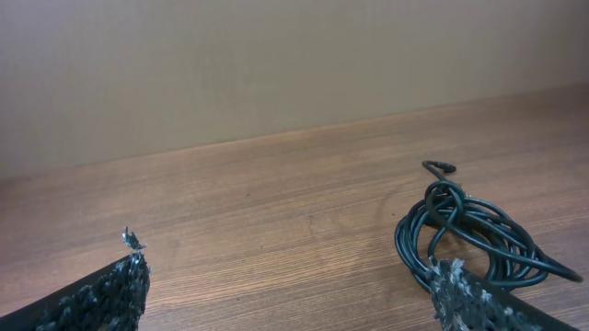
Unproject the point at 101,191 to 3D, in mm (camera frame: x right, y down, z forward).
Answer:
(-323, 42, 494)

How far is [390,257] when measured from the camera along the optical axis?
31.2 centimetres

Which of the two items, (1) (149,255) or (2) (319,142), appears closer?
(1) (149,255)

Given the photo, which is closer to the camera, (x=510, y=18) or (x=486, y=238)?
(x=486, y=238)

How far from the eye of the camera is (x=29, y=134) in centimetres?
54.8

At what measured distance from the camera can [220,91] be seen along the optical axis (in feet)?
1.874

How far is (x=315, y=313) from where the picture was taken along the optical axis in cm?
26.8

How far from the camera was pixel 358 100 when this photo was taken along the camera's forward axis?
2.057 ft

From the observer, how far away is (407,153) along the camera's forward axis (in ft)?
1.636

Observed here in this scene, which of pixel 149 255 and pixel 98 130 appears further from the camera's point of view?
pixel 98 130

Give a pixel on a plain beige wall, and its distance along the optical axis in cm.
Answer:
(294, 63), 57.0 cm

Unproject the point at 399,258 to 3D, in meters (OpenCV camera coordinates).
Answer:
(0.109, 0.096, 0.310)

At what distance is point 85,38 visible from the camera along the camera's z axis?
1.612ft

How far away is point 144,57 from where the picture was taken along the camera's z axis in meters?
0.521

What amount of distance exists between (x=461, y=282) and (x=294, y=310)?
22.0cm

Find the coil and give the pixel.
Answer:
(465,233)

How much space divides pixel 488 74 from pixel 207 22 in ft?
1.939

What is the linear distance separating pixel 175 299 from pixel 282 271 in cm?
11.0

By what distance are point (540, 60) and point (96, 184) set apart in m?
0.938
